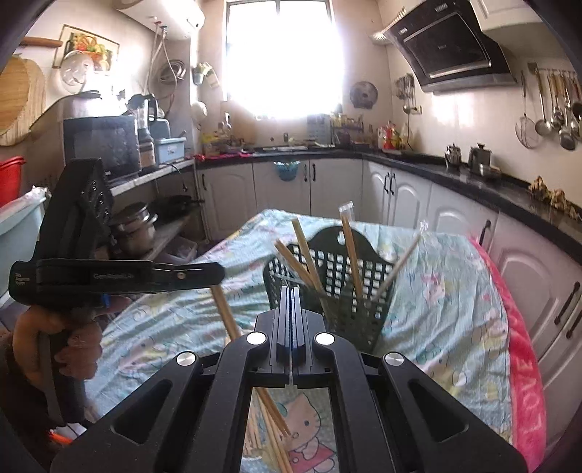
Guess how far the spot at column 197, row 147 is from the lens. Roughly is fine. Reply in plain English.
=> Roughly 1.8 meters.
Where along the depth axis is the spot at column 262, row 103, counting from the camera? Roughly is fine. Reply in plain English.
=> The depth is 1.9 meters.
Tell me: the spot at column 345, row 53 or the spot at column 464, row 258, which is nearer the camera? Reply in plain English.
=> The spot at column 464, row 258, by the look of it.
